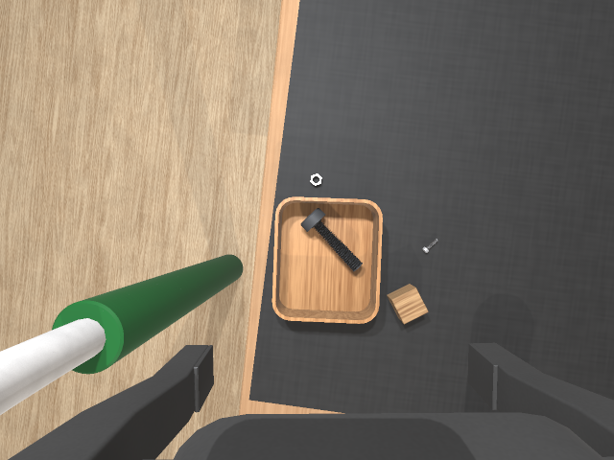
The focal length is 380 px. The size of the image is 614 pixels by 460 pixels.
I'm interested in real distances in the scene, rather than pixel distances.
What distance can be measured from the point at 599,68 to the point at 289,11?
38.5 cm

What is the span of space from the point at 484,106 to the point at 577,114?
0.367ft

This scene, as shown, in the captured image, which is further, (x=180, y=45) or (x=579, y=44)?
(x=180, y=45)

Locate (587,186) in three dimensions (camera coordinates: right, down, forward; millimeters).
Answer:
(343, -53, 459)

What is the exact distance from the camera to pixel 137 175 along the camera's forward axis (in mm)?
1214

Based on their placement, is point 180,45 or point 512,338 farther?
point 180,45

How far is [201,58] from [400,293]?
108.5 cm

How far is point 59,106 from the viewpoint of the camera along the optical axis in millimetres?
1218

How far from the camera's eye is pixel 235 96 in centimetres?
120.5

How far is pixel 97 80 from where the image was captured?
1.21 m

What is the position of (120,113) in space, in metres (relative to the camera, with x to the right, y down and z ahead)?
(-0.603, -0.377, 1.214)

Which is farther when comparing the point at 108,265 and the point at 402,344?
the point at 108,265

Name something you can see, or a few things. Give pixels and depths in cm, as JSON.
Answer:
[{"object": "nut", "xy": [316, 175], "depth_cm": 45.9}, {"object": "tray", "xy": [320, 268], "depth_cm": 46.4}, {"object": "bolt", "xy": [332, 240], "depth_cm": 44.3}, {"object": "block", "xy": [407, 303], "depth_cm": 43.3}]

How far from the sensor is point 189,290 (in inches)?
27.59

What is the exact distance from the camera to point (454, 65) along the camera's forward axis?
461 millimetres

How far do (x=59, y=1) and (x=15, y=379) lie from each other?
4.503ft

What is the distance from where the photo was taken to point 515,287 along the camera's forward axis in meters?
0.46

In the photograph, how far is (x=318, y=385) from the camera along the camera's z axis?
46.8 centimetres
